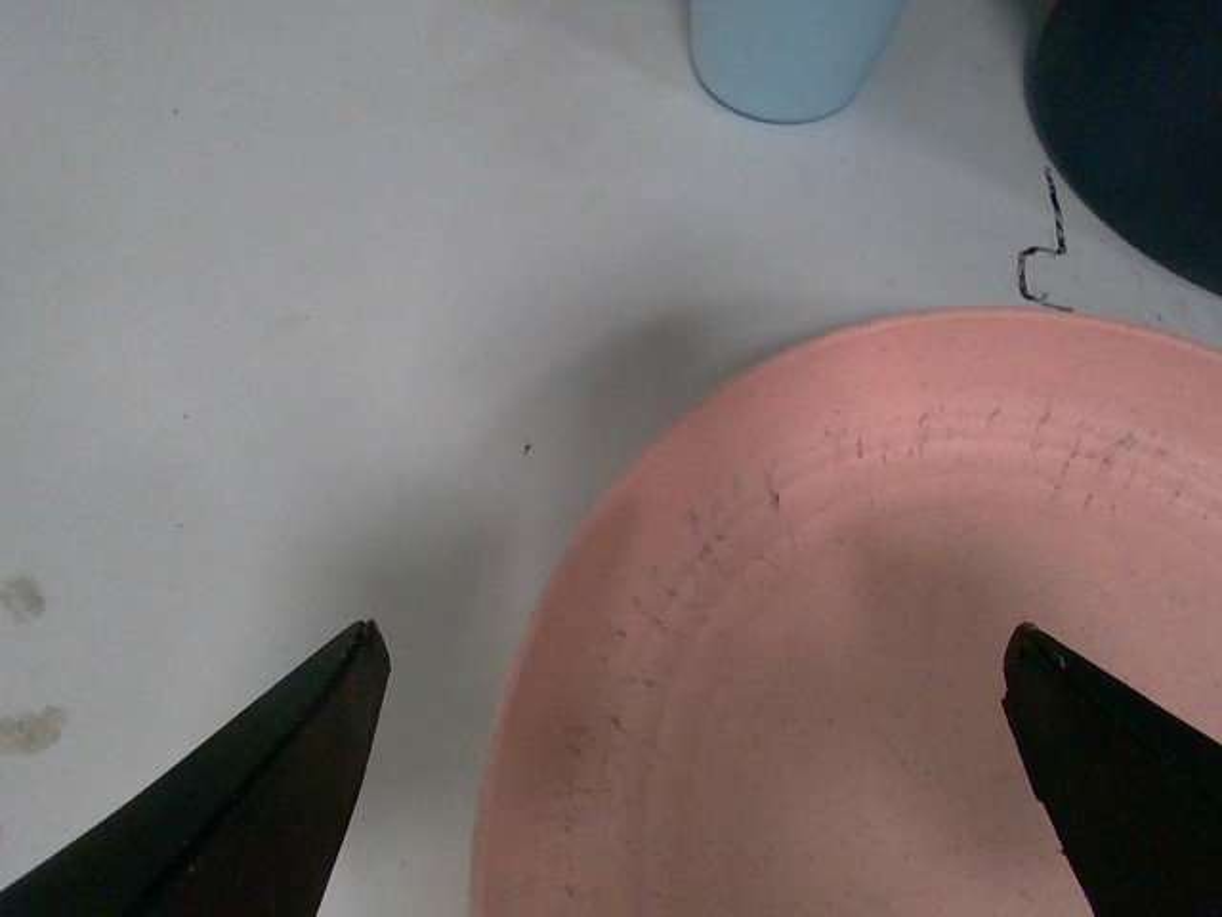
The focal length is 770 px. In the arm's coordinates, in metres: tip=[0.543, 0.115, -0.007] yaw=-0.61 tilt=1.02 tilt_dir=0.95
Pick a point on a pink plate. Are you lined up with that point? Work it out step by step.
Pink plate: pixel (898, 633)
Spot straight below the gripper: (642, 714)
Error right in the image: about 0.057 m
Error up in the image: about 0.019 m
Image right, in the arm's axes = (cos(yaw), sin(yaw)) = (cos(-0.61), sin(-0.61)) = (0.820, -0.573)
Image up, in the arm's axes = (-sin(yaw), cos(yaw)) = (0.573, 0.820)
Move = error right * image right + error up * image up = 0.057 * (0.820, -0.573) + 0.019 * (0.573, 0.820) = (0.058, -0.017) m
Goal = tip + move = (0.543, 0.115) + (0.058, -0.017) = (0.601, 0.098) m
Distance to move = sqrt(0.058^2 + (-0.017)^2) = 0.060 m
Lined up (within 0.02 m)? 0.060 >= 0.02, so no
